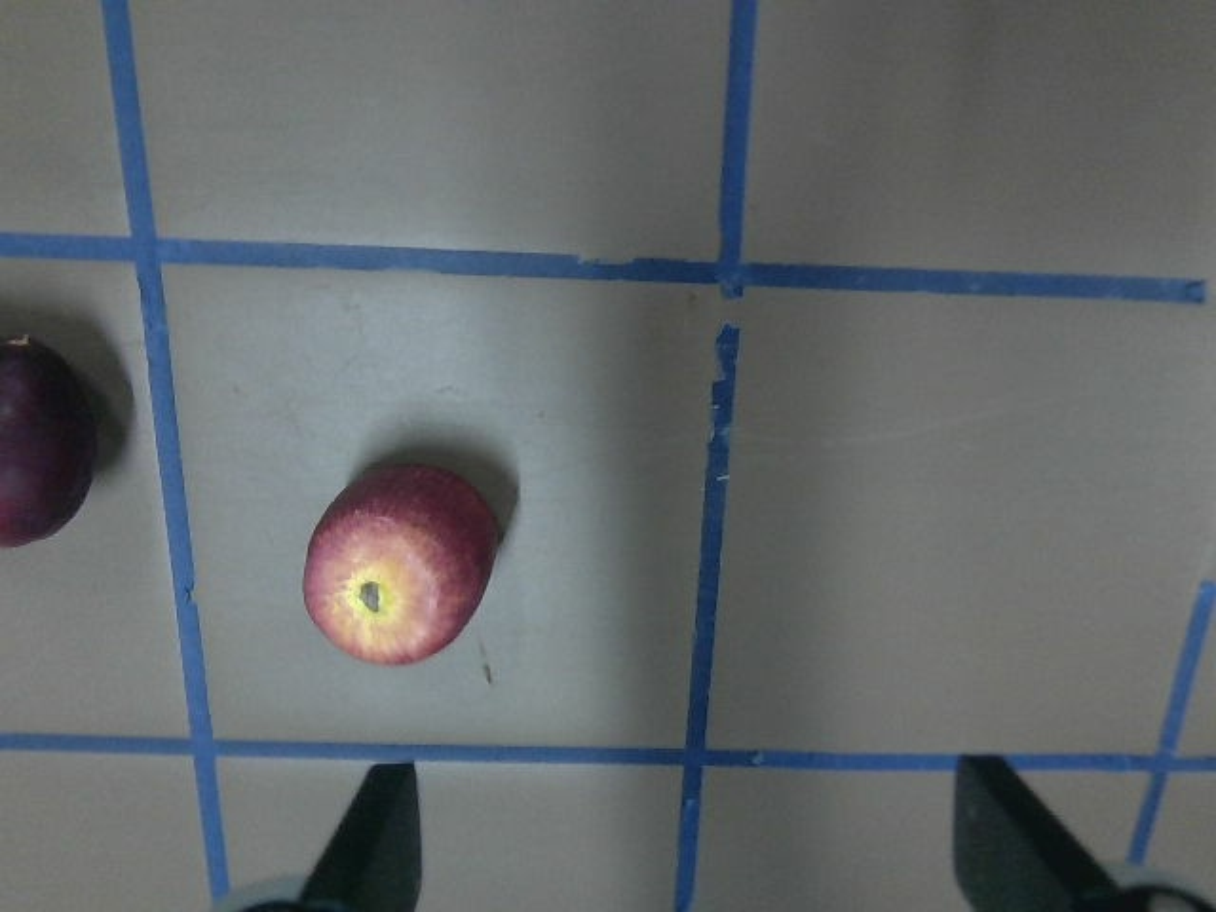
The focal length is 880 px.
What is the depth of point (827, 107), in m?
0.350
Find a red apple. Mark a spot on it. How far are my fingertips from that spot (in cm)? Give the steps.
Where the fingertips would meet: pixel (681, 775), depth ≈ 16.0 cm
Red apple: pixel (399, 561), depth ≈ 33.5 cm
Ahead = object depth - fingertip depth = 33.5 - 16.0 = 17.5 cm
Right of the fingertips ≈ -9.3 cm
Down from the fingertips ≈ -1.9 cm
Distance = √(ahead² + right² + down²) = √(17.5² + (-9.3)² + (-1.9)²) = 19.9 cm
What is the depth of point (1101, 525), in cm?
40.9
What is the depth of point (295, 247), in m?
0.360
